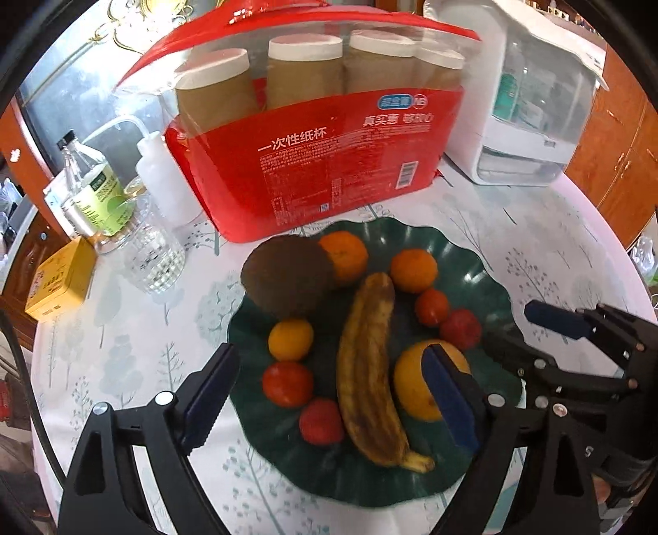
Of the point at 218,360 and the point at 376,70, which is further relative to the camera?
the point at 376,70

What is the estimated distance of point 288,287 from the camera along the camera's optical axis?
0.543 ft

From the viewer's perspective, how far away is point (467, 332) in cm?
17.0

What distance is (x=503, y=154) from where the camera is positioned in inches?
9.93

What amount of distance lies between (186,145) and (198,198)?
68 millimetres

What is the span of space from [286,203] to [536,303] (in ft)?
0.760

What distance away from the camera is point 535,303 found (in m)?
0.141

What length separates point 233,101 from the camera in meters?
0.129

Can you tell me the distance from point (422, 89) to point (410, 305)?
0.623 feet

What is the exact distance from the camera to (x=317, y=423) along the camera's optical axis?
0.141 meters

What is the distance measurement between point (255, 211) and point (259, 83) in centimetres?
11.7

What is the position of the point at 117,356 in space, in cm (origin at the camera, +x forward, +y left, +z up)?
(19.9, 23.3, -8.6)

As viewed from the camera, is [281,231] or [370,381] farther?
[281,231]

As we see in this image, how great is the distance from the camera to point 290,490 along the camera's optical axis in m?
0.140

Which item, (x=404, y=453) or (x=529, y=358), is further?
(x=404, y=453)

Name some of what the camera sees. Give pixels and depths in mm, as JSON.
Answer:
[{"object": "avocado", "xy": [285, 280], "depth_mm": 165}, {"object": "orange", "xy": [345, 257], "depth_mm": 200}, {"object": "banana", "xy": [370, 370], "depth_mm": 150}, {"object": "green plate", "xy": [471, 287], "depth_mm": 203}]

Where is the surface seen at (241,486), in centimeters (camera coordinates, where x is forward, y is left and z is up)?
(14.0, 6.7, -16.3)

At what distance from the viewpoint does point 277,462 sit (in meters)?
0.133
